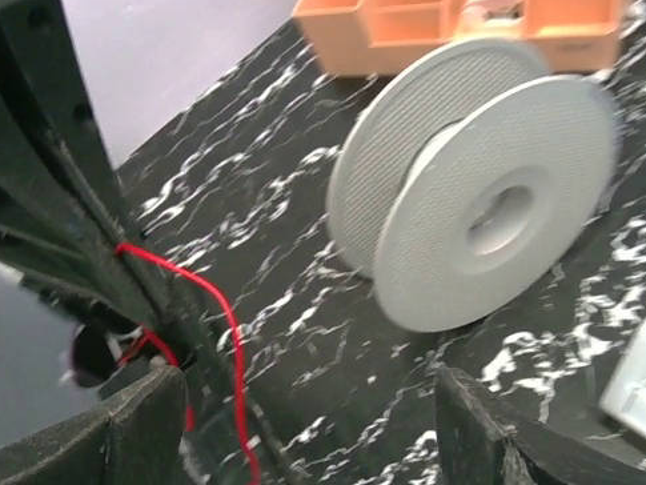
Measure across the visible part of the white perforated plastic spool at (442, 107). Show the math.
Real size ≈ 16.7 cm
Edges: (330, 235), (503, 39)
Size in pixels = sqrt((503 - 330)^2 + (235 - 39)^2) = 261 px
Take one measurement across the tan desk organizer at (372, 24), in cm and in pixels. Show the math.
Real size ≈ 32.6 cm
Edges: (301, 29), (620, 29)
Size in pixels = 620 - 301 = 319 px
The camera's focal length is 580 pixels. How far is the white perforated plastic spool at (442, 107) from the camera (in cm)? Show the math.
Distance from the camera = focal length * real size / size in pixels = 580 * 16.7 / 261 = 37.1 cm
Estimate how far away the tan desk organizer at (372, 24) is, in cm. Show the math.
Distance from the camera = focal length * real size / size in pixels = 580 * 32.6 / 319 = 59.3 cm
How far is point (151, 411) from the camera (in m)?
0.117
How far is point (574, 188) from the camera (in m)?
0.404
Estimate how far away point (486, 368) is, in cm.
45.3
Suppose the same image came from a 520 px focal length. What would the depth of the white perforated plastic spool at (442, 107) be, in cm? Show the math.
Distance from the camera = focal length * real size / size in pixels = 520 * 16.7 / 261 = 33.3 cm
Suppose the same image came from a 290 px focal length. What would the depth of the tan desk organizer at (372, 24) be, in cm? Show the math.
Distance from the camera = focal length * real size / size in pixels = 290 * 32.6 / 319 = 29.6 cm
